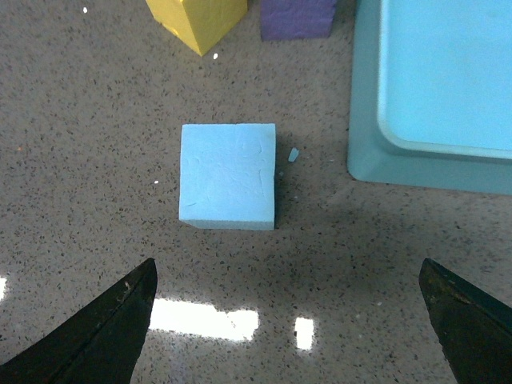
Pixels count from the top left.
> Does the ray from the fingers go within 1.4 cm of the blue block at (228,159)? Format: JSON
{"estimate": false}
